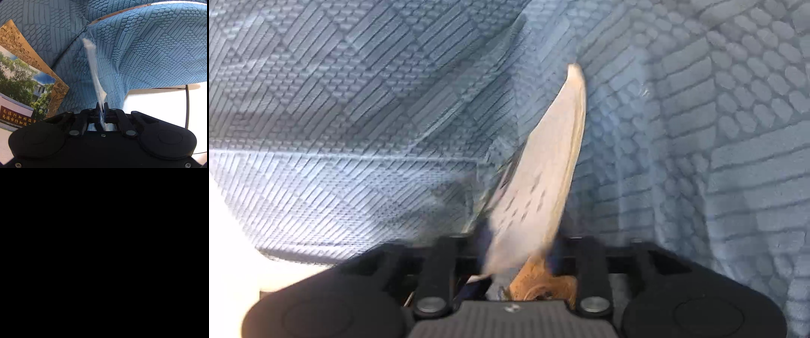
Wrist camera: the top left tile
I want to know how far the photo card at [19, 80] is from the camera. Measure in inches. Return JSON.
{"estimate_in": 3.3}
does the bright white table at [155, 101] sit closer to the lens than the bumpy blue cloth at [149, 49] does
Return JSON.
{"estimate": false}
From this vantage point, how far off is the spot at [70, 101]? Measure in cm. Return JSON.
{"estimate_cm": 20.2}
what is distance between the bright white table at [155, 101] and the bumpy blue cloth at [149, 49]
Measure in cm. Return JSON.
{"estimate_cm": 33.8}
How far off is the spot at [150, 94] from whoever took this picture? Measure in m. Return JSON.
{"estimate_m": 0.509}
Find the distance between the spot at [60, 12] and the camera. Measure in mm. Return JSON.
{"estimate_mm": 171}
